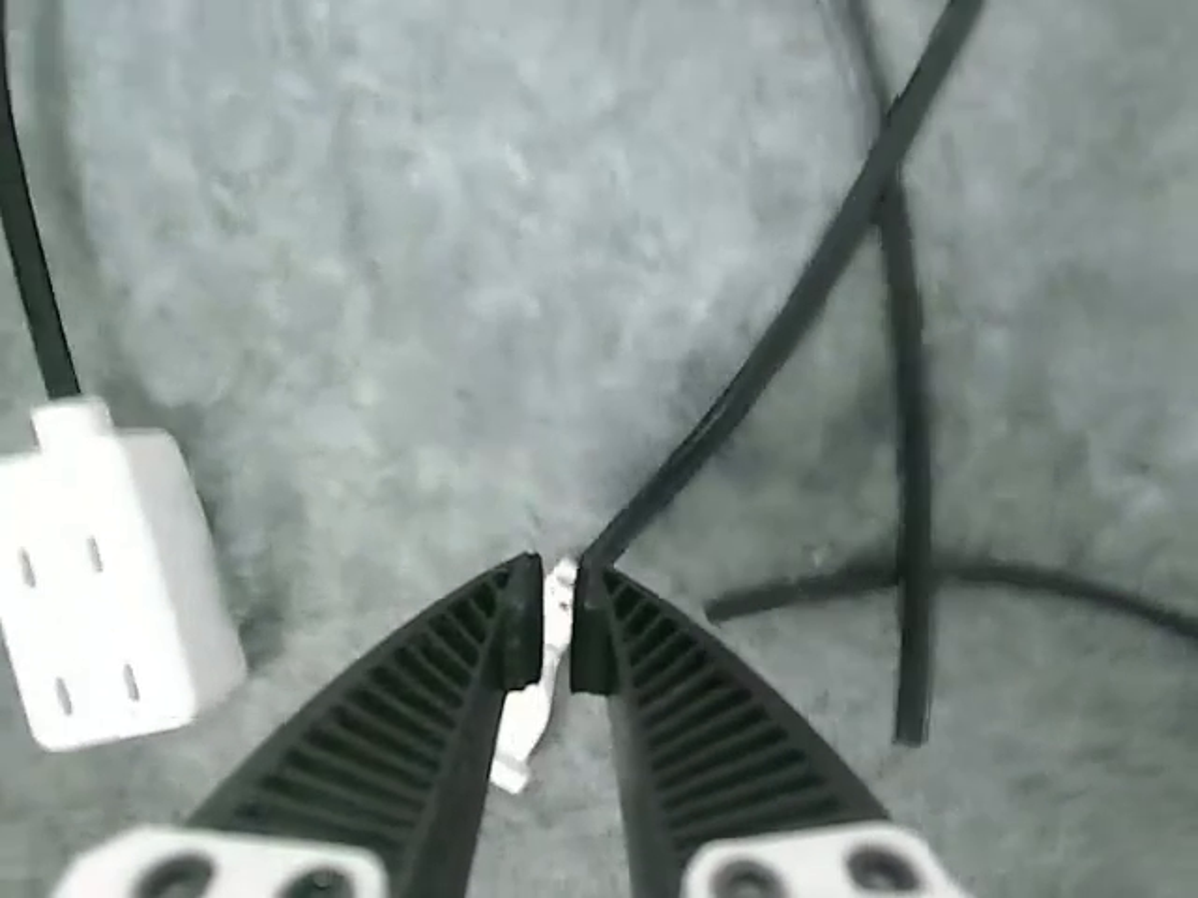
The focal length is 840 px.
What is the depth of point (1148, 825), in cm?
15.2
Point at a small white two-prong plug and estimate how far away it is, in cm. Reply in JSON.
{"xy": [526, 719], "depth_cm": 15.4}
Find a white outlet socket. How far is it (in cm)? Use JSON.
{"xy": [103, 582], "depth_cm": 13.6}
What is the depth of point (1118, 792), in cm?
15.2
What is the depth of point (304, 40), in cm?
15.2
